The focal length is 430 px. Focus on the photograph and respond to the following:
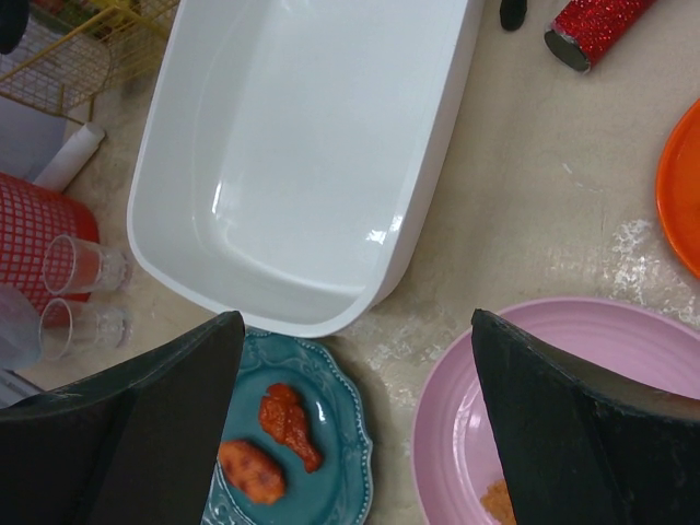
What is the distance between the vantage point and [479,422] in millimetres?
288

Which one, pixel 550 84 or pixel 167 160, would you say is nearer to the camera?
pixel 550 84

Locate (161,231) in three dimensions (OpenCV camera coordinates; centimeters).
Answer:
(-18.4, -3.5, 39.9)

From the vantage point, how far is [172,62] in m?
0.39

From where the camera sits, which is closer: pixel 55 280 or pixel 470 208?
pixel 470 208

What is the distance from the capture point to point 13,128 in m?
0.53

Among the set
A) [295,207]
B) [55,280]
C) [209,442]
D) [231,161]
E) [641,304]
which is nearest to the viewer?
[209,442]

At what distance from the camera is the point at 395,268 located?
27.4 centimetres

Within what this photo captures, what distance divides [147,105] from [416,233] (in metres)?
0.42

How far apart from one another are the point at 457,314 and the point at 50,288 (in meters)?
0.43

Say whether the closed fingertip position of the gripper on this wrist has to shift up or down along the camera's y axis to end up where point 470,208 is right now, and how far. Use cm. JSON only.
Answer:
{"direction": "up", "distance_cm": 6.2}

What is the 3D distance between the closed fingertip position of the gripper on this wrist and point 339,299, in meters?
0.20

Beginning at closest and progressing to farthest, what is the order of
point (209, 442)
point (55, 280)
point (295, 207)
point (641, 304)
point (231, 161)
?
point (209, 442) → point (641, 304) → point (295, 207) → point (231, 161) → point (55, 280)

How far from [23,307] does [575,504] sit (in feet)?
1.79

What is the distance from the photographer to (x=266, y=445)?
0.36m

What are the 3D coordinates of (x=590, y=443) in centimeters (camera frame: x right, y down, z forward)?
(3.9, 3.0, 7.2)

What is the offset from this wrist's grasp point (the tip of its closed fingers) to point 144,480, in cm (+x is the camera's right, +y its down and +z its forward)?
(-4.0, 2.3, -6.7)

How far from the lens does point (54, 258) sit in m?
0.47

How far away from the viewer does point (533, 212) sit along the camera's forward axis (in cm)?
29.2

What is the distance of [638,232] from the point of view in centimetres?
26.1

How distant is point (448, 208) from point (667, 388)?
0.579 feet

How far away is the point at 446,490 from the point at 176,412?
242 mm

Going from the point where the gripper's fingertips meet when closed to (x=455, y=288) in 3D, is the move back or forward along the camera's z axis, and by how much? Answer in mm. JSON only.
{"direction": "forward", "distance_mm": 164}

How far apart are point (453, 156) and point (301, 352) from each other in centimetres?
19.4

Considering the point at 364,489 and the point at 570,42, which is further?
the point at 364,489

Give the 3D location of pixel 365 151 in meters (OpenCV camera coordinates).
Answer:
(0.006, -0.099, 0.362)

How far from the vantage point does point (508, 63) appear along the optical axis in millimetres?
313
